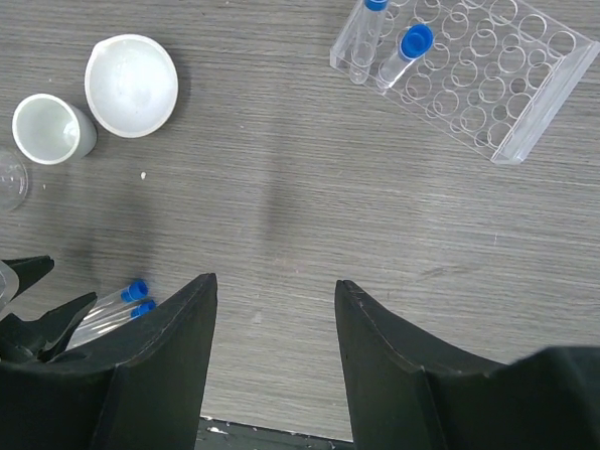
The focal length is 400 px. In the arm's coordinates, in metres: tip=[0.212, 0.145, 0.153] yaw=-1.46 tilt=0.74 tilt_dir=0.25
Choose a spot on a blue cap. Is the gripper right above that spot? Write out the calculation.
Blue cap: pixel (417, 40)
Where the gripper would land: (301, 238)
Gap right in the picture ~ 0.058 m
Gap up in the picture ~ 0.104 m
Picture right, in the arm's axes = (cos(yaw), sin(yaw)) = (cos(-1.46), sin(-1.46)) = (0.111, -0.994)
Picture up, in the arm's axes = (-sin(yaw), cos(yaw)) = (0.994, 0.111)
Move = gap right * picture right + gap up * picture up = 0.058 * (0.111, -0.994) + 0.104 * (0.994, 0.111) = (0.110, -0.046) m
New position = tip + move = (0.212, 0.145) + (0.110, -0.046) = (0.322, 0.099) m
Length of the move = sqrt(0.110**2 + (-0.046)**2) = 0.119 m
Lined up (within 0.02 m)? 0.119 >= 0.02, so no
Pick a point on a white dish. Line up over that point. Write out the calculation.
White dish: pixel (131, 72)
Where the gripper would land: (301, 238)
Gap right in the picture ~ -0.116 m
Gap up in the picture ~ 0.114 m
Picture right, in the arm's axes = (cos(yaw), sin(yaw)) = (cos(-1.46), sin(-1.46)) = (0.111, -0.994)
Picture up, in the arm's axes = (-sin(yaw), cos(yaw)) = (0.994, 0.111)
Move = gap right * picture right + gap up * picture up = -0.116 * (0.111, -0.994) + 0.114 * (0.994, 0.111) = (0.100, 0.128) m
New position = tip + move = (0.212, 0.145) + (0.100, 0.128) = (0.312, 0.273) m
Length of the move = sqrt(0.100**2 + 0.128**2) = 0.162 m
Lined up already (within 0.02 m)? 0.162 >= 0.02, so no
